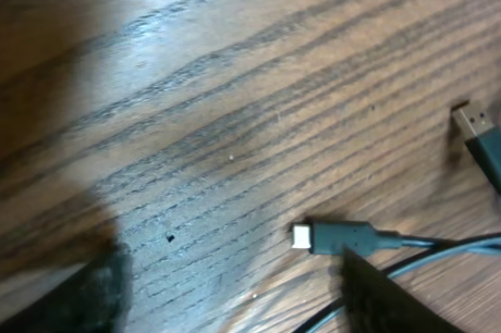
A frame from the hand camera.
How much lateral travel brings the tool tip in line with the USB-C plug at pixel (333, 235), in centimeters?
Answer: 3.7 centimeters to the right
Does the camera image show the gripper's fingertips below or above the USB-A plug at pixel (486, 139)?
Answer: below
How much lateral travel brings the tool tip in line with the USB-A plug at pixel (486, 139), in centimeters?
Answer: 10.1 centimeters to the right
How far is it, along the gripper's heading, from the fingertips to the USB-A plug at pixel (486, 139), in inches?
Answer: ~2.2 inches
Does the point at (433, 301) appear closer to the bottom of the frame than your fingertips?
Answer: yes
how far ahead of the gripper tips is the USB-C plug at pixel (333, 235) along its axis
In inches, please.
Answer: ~1.2 inches
